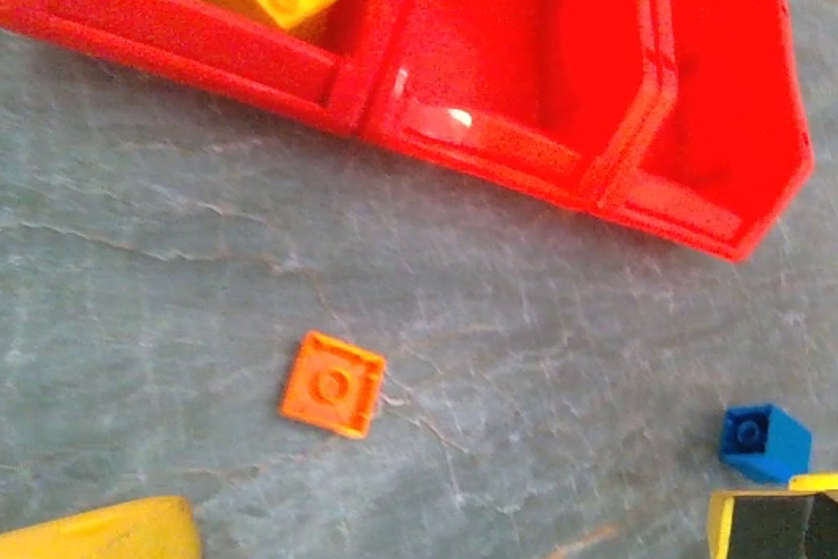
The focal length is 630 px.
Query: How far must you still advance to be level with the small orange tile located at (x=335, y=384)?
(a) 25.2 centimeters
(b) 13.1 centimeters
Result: b
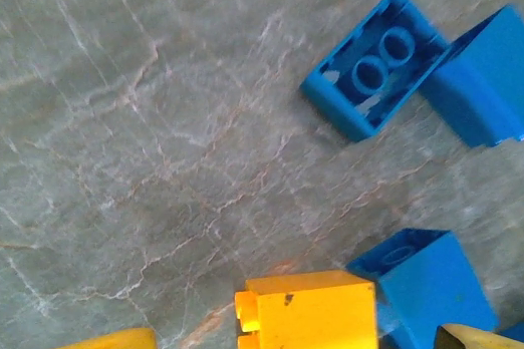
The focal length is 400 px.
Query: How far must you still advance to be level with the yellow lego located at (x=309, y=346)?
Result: 2.2 centimeters.
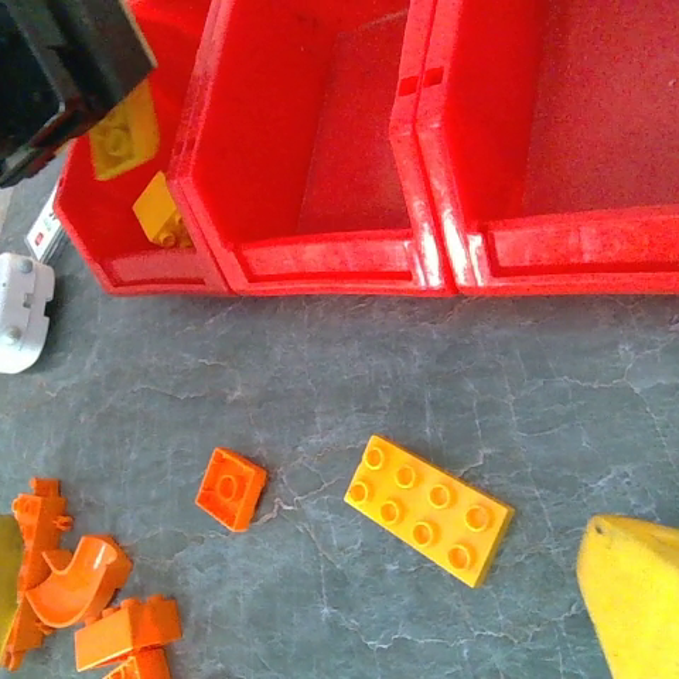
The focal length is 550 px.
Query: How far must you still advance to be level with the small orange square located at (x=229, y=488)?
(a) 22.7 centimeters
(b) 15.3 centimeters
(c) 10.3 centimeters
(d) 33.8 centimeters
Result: b
